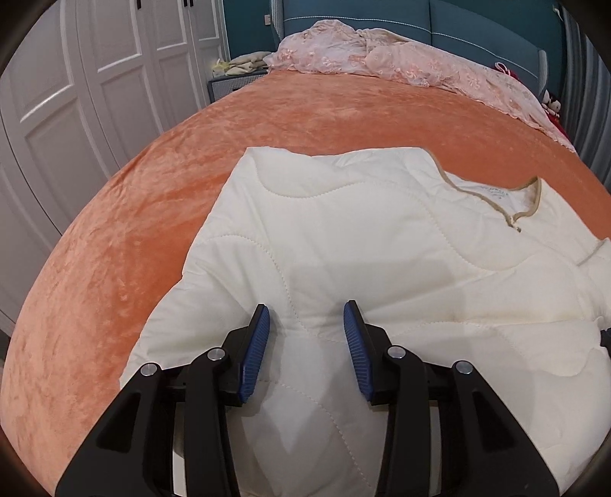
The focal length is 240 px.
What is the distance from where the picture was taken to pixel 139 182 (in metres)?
0.25

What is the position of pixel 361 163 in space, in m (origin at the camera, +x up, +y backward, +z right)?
(0.074, -0.193, 0.048)

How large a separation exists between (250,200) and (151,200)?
0.16 metres

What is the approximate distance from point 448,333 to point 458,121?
526 mm

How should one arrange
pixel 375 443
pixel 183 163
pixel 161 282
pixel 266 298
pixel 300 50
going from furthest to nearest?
pixel 300 50 > pixel 183 163 > pixel 161 282 > pixel 266 298 > pixel 375 443

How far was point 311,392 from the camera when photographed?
0.09 meters

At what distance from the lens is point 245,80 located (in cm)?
109.0

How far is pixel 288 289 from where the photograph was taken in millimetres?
118

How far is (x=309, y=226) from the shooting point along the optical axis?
132 millimetres

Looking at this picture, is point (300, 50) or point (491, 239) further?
point (300, 50)

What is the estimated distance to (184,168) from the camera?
0.26m

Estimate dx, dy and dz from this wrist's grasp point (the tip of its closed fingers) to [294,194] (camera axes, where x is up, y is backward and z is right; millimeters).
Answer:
(68, -14, -7)

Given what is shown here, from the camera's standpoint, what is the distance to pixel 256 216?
14.1 cm

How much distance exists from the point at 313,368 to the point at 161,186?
0.26 metres

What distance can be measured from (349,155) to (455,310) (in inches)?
6.51

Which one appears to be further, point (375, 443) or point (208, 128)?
point (208, 128)

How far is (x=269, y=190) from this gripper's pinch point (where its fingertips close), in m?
0.08

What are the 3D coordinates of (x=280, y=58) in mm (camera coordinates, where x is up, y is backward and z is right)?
(899, -838, -122)

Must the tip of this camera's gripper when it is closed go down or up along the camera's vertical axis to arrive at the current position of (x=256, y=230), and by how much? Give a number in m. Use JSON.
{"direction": "up", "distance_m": 0.045}

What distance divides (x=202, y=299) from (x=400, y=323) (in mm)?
103

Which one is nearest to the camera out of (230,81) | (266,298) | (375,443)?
(375,443)

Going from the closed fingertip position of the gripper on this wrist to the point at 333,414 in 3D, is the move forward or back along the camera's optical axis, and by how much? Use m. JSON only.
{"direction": "back", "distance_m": 0.053}

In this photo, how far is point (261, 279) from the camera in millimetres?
122

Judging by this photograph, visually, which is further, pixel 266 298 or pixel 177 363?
pixel 266 298

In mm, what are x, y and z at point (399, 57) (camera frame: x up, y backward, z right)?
(811, -688, 396)

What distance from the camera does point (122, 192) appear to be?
9.39 inches

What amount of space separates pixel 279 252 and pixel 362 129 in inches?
11.30
